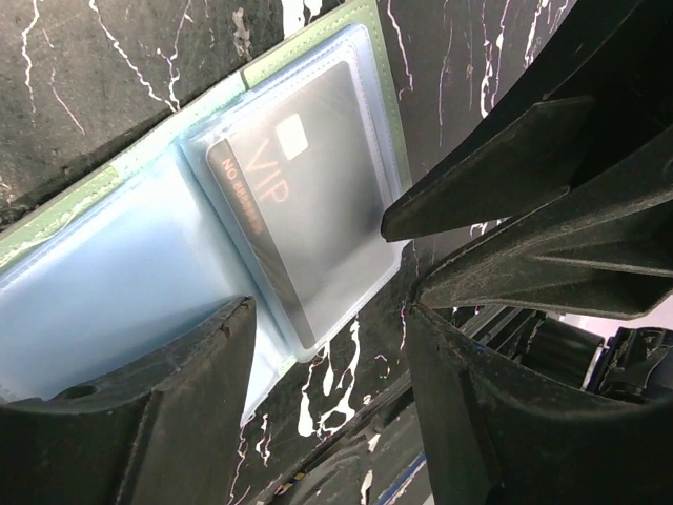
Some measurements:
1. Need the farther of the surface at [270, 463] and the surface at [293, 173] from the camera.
The surface at [270, 463].
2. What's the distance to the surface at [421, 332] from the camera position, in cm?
About 11.9 cm.
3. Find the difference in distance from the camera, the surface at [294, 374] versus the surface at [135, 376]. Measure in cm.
About 10.1 cm.
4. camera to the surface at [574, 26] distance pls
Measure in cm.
About 14.0 cm.
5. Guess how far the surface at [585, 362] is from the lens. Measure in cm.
About 37.4 cm.
